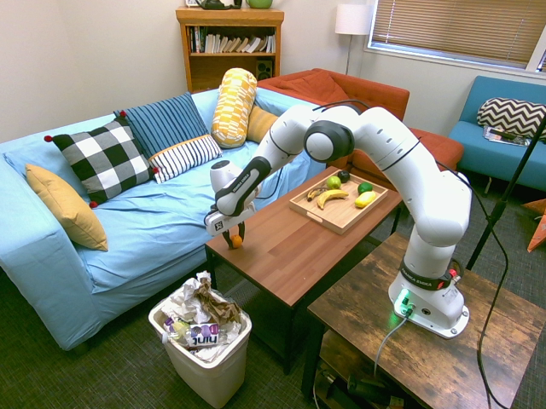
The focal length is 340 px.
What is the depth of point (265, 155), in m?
0.946
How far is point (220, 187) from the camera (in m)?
1.136
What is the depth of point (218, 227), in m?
1.212
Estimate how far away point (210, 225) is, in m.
1.185
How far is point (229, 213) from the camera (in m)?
1.055
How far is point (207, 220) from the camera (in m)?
1.186
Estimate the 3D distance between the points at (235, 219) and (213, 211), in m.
0.099
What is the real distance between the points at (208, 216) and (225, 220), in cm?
7.0
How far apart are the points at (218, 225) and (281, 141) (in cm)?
44.2
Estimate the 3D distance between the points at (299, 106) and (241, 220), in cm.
53.1
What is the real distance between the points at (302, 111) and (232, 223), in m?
0.536
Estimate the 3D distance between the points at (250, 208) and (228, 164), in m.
0.223
